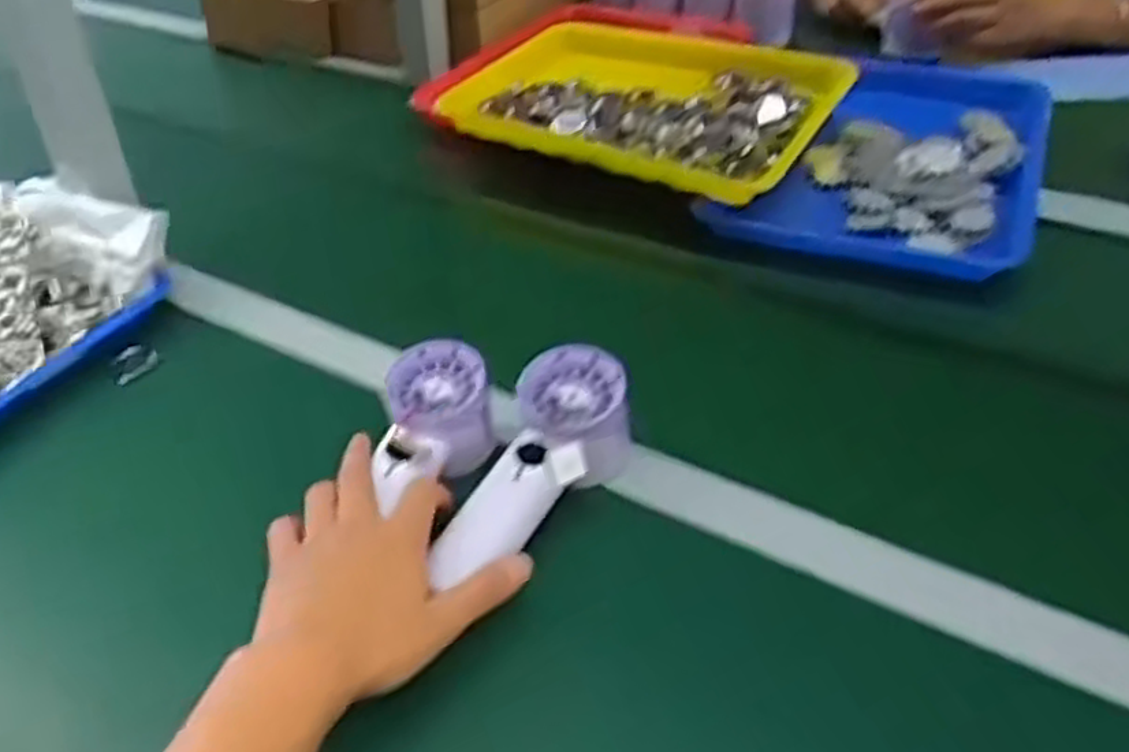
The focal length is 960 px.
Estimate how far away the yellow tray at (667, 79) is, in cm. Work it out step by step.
Endpoints: (457, 83), (813, 138)
True size ≈ 33.7 cm
Size in the image = √((813 - 457)² + (138 - 83)²) = 360 px
Depth = focal length · true size / size in the image = 960 · 33.7 / 360 = 89.9 cm
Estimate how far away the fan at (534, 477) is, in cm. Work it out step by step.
Endpoints: (570, 344), (444, 591)
True size ≈ 16.5 cm
Size in the image = √((570 - 444)² + (591 - 344)²) = 277 px
Depth = focal length · true size / size in the image = 960 · 16.5 / 277 = 57.2 cm
